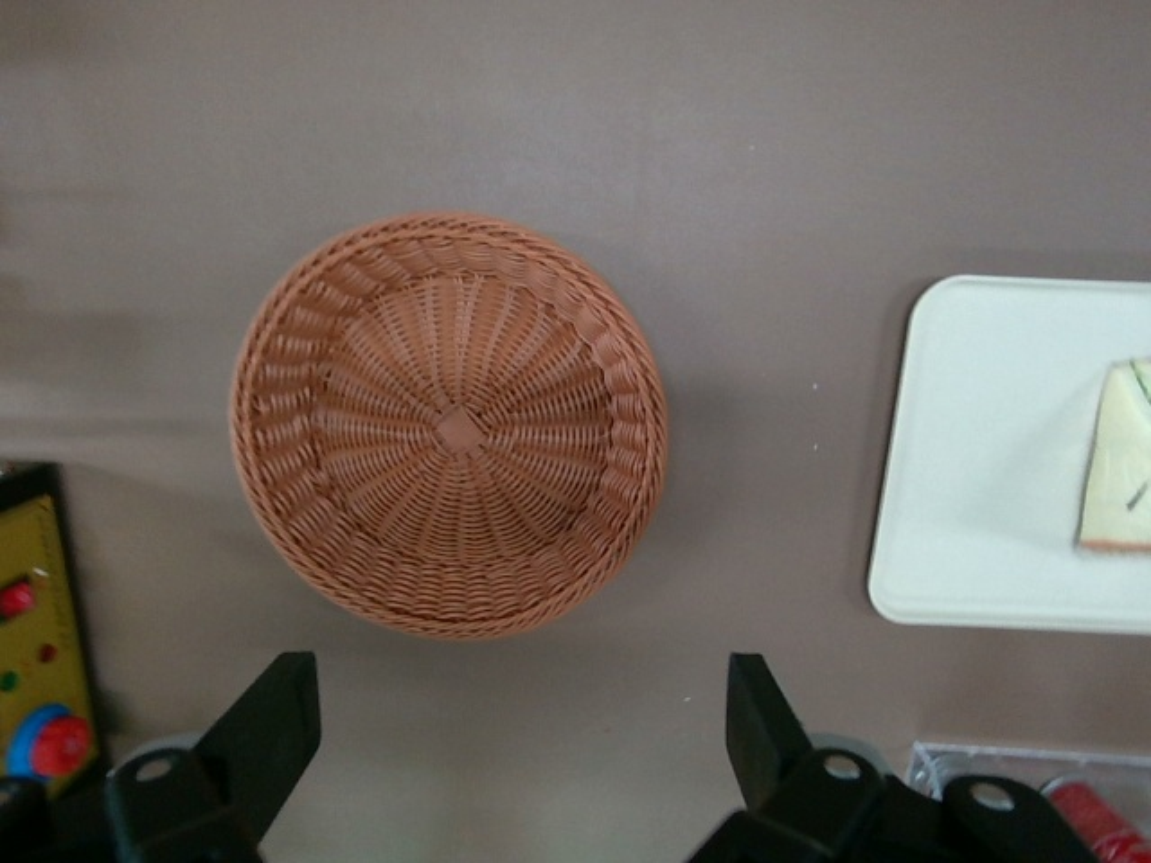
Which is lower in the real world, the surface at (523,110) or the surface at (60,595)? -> the surface at (523,110)
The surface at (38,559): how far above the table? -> 1.6 in
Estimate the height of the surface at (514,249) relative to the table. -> 2.1 in
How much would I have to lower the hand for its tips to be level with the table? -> 14.2 in
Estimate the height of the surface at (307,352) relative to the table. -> 0.9 in
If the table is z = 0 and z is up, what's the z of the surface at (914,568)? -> 0.0 in
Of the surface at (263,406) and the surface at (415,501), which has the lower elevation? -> the surface at (415,501)
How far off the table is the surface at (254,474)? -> 2.1 in
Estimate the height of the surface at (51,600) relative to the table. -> 1.3 in
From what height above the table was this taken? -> 19.9 in
